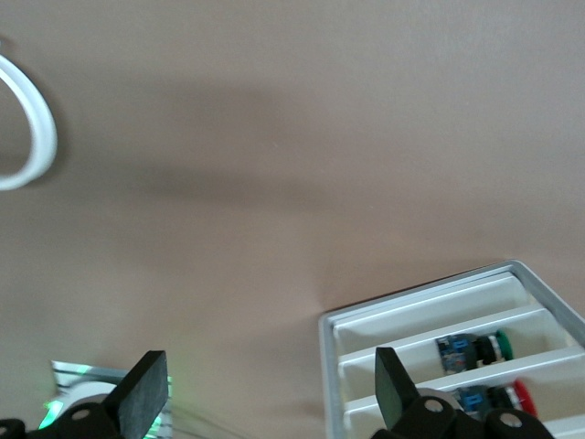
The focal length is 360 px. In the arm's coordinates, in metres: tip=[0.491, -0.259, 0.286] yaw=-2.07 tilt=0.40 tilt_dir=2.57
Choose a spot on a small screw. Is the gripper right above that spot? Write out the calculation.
Small screw: pixel (510, 420)
Going straight down, the gripper lands at: (293, 161)
Error right in the picture ≈ 0.069 m
Error up in the picture ≈ 0.041 m (as if seen from straight overhead; perspective puts the point's pixel below the landing spot)
Picture right, in the arm's axes = (cos(yaw), sin(yaw)) = (cos(-2.07), sin(-2.07)) = (-0.479, -0.878)
Picture up, in the arm's axes = (-sin(yaw), cos(yaw)) = (0.878, -0.479)
Move = error right * picture right + error up * picture up = 0.069 * (-0.479, -0.878) + 0.041 * (0.878, -0.479) = (0.003, -0.080) m
Goal = tip + move = (0.491, -0.259) + (0.003, -0.080) = (0.494, -0.339) m
Length of the move = sqrt(0.003^2 + (-0.080)^2) = 0.080 m
Lined up (within 0.02 m)? 0.080 >= 0.02, so no
